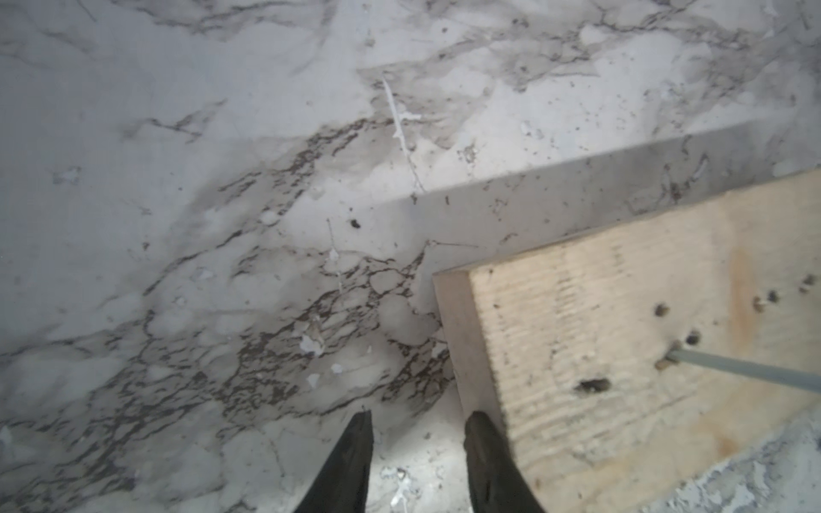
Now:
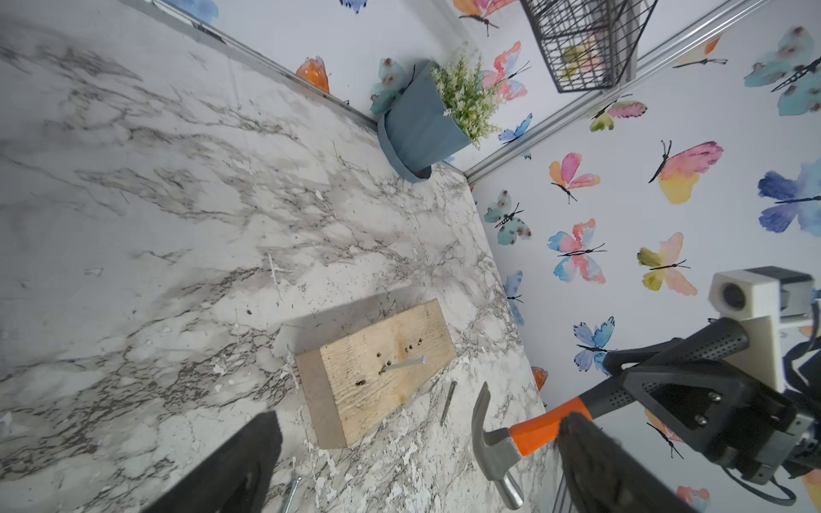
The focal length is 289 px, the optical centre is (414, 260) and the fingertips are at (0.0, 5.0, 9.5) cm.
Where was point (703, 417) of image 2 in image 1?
out of view
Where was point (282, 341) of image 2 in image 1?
[430, 279]
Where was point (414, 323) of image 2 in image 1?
[795, 225]
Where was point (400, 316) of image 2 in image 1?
[746, 200]
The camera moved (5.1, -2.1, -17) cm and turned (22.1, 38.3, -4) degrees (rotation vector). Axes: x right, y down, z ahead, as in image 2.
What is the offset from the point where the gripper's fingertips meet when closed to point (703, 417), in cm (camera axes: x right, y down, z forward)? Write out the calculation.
In image 1: out of view, so can't triangulate
Depth by eye ≈ 22.2 cm
Right of the camera ≈ 22.3 cm
Down from the camera ≈ 11.3 cm
Offset = (right, down, depth) − fingertips = (22.3, 11.3, 22.2) − (0.0, 5.0, 9.5) = (22.3, 6.3, 12.7) cm
Between the fingers? no
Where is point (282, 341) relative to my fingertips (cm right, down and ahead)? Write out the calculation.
In image 1: (430, 279)
Lens distortion: small
Corrected for the turn = (430, 279) rotated by (-22.1, -38.3, 4) degrees = (187, 418)
Disparity in x = 187 − 282 = -95 px
Pixels from centre = 187 − 414 = -227 px
Depth = (focal length × move right − pixels from centre × move ahead) / disparity = (289 × 5.1 − (-227) × (-17)) / (-95) = (1473.9 − 3859) / (-95) = -2385.1 / (-95) = 25.1 cm
Right of the camera ≈ -11.6 cm
Down from the camera ≈ 6.6 cm
Offset = (right, down, depth) − fingertips = (-11.6, 6.6, 25.1) − (0.0, 5.0, 9.5) = (-11.6, 1.6, 15.6) cm
Between the fingers? no
